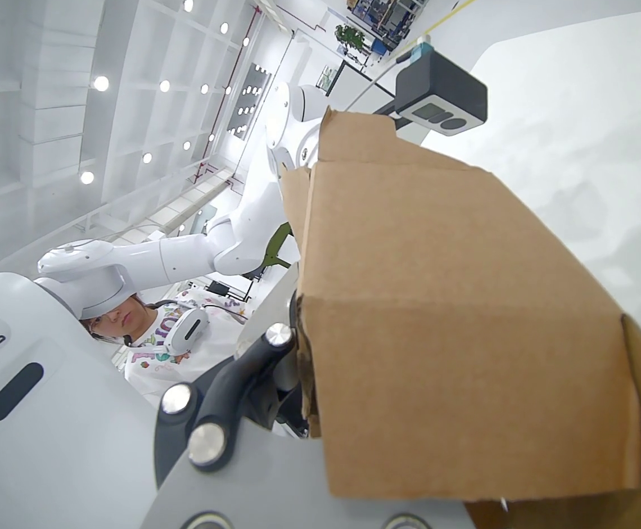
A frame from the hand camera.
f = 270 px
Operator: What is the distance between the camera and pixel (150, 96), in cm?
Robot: The camera is 421.6 centimeters from pixel (150, 96).
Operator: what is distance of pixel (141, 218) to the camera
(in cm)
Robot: Its depth is about 550.6 centimeters.
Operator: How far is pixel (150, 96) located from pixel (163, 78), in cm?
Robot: They're about 36.7 centimeters apart.
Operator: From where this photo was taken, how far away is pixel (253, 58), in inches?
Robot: Pixel (253, 58) sits about 195.1 inches away.
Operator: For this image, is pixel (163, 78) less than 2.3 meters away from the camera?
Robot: Nope
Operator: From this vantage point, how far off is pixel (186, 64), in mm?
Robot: It's 4432 millimeters away.
